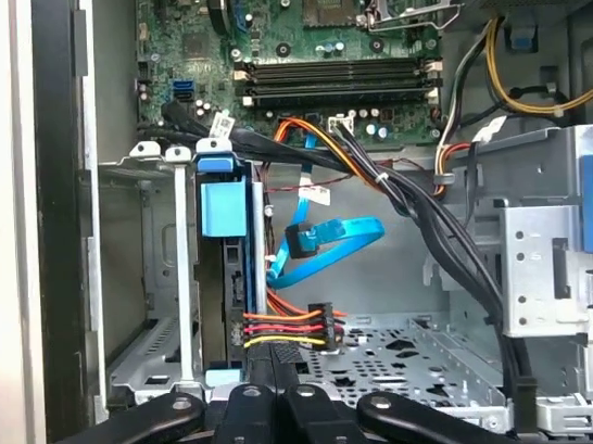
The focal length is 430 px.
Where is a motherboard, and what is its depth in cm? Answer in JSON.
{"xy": [253, 33], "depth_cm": 34.8}
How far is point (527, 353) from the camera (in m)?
0.22
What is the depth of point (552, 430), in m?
0.19
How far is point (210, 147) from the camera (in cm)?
20.9
